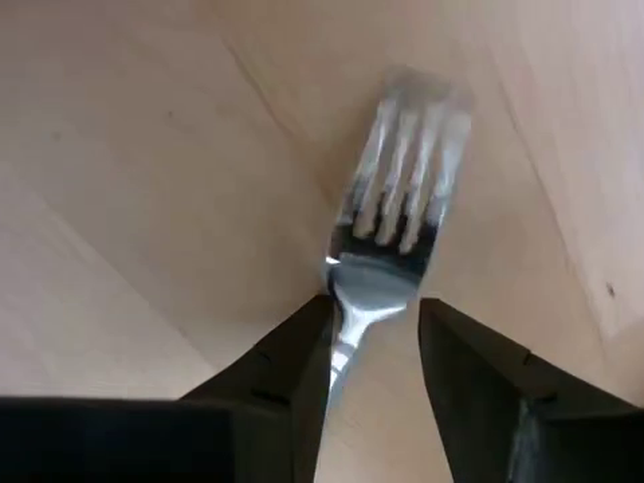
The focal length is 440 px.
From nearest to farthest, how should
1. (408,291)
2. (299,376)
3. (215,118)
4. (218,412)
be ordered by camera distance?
(218,412), (299,376), (215,118), (408,291)

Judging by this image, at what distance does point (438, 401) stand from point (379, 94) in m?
0.067

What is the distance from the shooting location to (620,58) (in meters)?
0.102

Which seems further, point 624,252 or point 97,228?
point 624,252

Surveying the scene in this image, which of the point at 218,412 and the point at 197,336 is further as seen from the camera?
the point at 197,336

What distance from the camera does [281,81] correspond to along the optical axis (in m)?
0.087

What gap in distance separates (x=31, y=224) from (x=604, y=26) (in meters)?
0.132

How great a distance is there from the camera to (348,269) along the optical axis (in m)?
0.104

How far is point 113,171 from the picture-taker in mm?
87

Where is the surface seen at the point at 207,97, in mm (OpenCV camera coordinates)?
(-23, -28, 86)

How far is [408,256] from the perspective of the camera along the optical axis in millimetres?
105

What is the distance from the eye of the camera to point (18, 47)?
0.075 meters

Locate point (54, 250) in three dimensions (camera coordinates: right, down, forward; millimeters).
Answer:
(-55, 2, 90)

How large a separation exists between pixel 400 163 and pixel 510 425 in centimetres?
5.9

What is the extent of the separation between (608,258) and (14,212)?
0.149 meters

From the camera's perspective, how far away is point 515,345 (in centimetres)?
7.9

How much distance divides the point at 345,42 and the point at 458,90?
0.092 feet

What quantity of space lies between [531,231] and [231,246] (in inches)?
3.07

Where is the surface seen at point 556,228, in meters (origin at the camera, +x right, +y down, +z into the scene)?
(0.063, -0.003, 0.116)

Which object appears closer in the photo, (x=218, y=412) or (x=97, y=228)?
(x=218, y=412)

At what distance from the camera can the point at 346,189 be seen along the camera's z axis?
0.098 metres

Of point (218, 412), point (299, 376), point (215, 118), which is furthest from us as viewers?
point (215, 118)

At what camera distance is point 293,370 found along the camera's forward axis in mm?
69
